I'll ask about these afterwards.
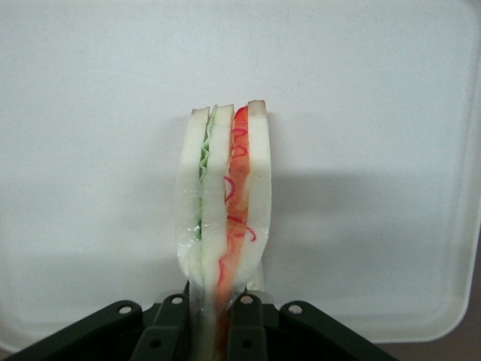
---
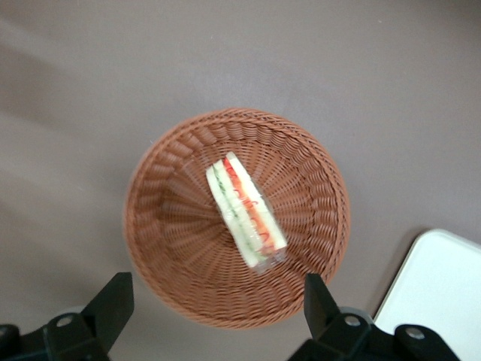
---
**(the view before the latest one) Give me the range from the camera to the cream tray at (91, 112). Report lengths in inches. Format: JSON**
{"value_in": 8.0}

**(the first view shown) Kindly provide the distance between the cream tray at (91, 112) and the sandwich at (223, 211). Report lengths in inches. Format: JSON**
{"value_in": 5.4}

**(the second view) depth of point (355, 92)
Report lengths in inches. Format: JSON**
{"value_in": 16.2}

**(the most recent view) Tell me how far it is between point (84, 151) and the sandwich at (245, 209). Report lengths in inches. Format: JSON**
{"value_in": 10.1}

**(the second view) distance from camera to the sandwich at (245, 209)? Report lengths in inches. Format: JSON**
{"value_in": 13.0}

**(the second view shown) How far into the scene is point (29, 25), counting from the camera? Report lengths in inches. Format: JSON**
{"value_in": 15.4}

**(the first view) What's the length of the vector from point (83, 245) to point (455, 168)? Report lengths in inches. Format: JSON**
{"value_in": 11.3}

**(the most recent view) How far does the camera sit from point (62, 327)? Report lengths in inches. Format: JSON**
{"value_in": 4.0}

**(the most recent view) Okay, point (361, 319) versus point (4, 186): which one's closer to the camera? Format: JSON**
{"value": "point (361, 319)"}

